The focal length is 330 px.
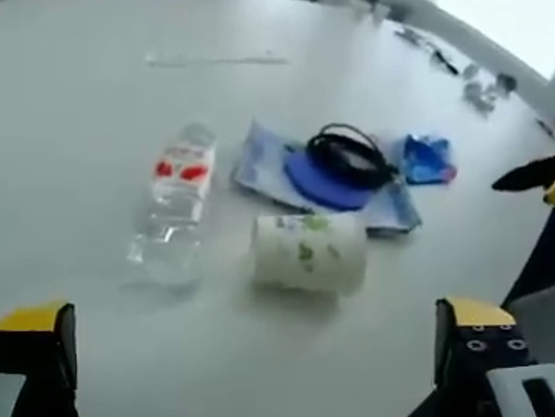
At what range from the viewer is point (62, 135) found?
308mm

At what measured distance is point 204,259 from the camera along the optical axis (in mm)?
270

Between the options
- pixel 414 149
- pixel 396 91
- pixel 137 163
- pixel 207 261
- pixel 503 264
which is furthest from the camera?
pixel 396 91

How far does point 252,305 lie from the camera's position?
0.839ft

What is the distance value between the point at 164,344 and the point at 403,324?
0.211 m

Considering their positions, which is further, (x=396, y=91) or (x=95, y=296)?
(x=396, y=91)

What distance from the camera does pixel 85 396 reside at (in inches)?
6.52

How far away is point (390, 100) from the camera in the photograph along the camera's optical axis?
62.4 centimetres

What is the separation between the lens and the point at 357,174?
1.233 ft

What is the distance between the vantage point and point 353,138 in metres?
0.444

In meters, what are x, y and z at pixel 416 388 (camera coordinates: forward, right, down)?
(0.238, 0.125, 0.162)

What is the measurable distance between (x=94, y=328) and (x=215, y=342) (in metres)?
0.091

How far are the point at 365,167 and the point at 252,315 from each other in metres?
0.256

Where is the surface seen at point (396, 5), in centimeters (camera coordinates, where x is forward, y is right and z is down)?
(233.2, 111.3, -173.7)

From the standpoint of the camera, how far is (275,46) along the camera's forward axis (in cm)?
65.4

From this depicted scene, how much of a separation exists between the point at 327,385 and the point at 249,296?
0.098m

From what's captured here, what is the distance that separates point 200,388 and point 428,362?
0.203 metres

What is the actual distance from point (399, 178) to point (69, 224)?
38.6 cm

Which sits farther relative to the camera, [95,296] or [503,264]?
[503,264]

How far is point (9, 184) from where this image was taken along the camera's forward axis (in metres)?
0.244

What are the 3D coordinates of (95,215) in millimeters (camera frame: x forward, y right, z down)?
(262, -163, 10)

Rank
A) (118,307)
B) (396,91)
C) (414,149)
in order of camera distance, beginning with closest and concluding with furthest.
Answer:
(118,307)
(414,149)
(396,91)

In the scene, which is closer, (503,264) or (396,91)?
(503,264)
